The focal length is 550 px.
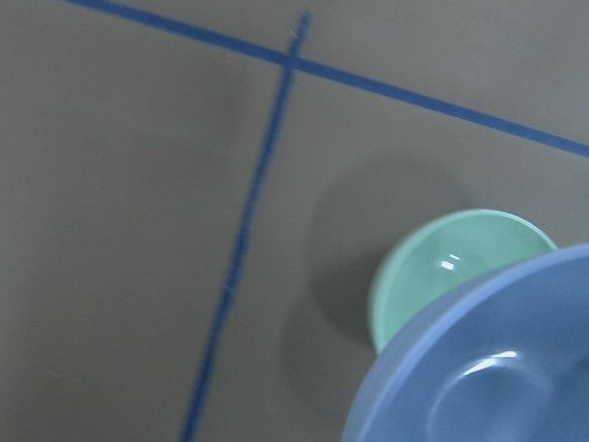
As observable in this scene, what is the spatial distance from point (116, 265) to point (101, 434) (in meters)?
0.123

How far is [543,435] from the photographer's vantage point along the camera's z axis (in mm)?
213

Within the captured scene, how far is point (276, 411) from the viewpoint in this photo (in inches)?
16.56

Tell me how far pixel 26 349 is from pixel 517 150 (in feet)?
1.336

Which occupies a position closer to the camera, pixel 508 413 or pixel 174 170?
pixel 508 413

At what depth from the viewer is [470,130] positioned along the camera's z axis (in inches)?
17.39

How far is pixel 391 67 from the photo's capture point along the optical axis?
0.428 metres

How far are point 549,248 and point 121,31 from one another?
344 millimetres

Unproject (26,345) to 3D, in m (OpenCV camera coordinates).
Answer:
(-0.189, 0.088, 0.387)

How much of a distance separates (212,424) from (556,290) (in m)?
0.296

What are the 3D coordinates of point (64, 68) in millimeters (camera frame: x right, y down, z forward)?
(-163, -107, 386)

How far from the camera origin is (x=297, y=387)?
1.388 feet

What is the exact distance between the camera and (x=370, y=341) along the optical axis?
17.09 inches

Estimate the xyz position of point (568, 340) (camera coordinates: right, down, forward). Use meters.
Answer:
(0.104, 0.045, 0.208)

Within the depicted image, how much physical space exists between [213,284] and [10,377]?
6.11 inches

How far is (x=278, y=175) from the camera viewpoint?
16.31 inches

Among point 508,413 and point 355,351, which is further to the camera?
point 355,351

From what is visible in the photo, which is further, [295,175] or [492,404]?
[295,175]

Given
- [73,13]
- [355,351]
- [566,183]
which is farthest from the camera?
[566,183]

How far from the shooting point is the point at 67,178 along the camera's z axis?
1.277 ft

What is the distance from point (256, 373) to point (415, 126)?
228 millimetres

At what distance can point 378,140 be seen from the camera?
16.84 inches

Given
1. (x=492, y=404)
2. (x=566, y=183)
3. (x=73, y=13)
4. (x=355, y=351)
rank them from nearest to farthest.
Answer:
(x=492, y=404) < (x=73, y=13) < (x=355, y=351) < (x=566, y=183)
